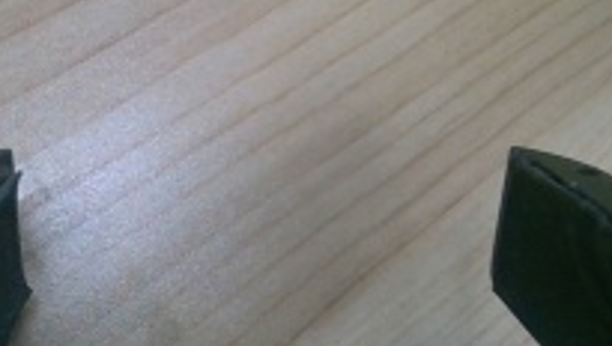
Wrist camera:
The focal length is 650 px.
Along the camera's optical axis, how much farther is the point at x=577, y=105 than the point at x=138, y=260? Subtracting the depth of the point at x=138, y=260 from that of the point at x=577, y=105 gives 43mm.
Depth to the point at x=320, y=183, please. Along the camera's viewing axis, the point at x=320, y=183 is 128mm out.
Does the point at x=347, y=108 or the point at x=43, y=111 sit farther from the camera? Measured from the camera, the farther of the point at x=347, y=108 and the point at x=43, y=111 is the point at x=347, y=108.
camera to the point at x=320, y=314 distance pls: The z-distance from the camera to the point at x=320, y=314 is 120mm.
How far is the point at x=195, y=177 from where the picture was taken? The depth of the point at x=195, y=177 is 119mm.
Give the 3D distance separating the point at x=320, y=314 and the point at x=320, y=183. Measured point to point, the point at x=320, y=314 and the point at x=320, y=183 are 25mm apart.
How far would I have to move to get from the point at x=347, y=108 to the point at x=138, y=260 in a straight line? The straight-line distance between the point at x=347, y=108 and the point at x=138, y=260 is 52mm.
